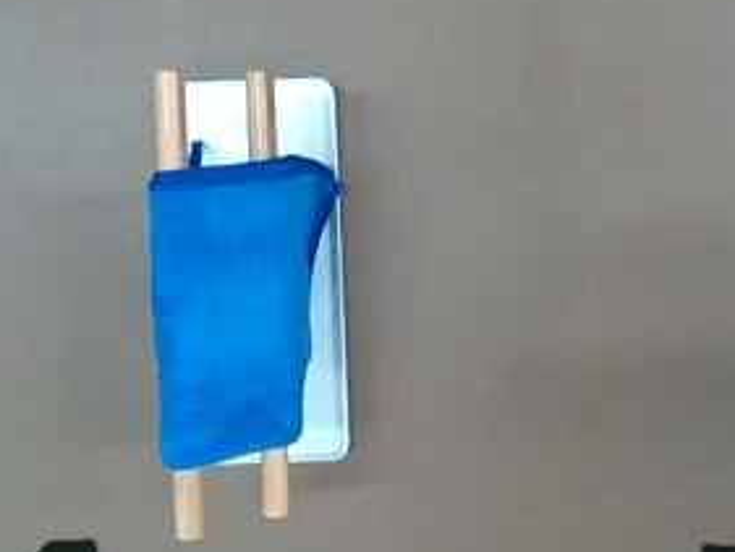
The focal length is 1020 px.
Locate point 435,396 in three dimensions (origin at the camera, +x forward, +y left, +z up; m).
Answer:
(0.656, -0.045, -0.077)

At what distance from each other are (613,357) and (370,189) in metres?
0.19

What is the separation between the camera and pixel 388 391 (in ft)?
2.16

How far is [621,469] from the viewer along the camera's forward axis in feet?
2.15

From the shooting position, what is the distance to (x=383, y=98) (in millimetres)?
637

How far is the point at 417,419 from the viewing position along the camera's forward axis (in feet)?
2.16

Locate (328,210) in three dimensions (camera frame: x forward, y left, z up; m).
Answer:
(0.589, 0.021, 0.038)

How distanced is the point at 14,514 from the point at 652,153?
47.1cm

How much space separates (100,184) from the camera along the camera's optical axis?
0.66 meters

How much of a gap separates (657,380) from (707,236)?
0.10 metres

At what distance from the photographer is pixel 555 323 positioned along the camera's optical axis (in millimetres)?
646

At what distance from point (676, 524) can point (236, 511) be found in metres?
0.29

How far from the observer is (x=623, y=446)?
2.140 ft

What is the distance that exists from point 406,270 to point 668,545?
249 millimetres

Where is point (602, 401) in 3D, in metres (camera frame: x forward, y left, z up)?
(0.650, -0.153, -0.081)

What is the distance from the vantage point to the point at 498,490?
661 millimetres

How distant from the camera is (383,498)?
66.6 centimetres

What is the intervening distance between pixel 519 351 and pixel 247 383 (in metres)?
0.20
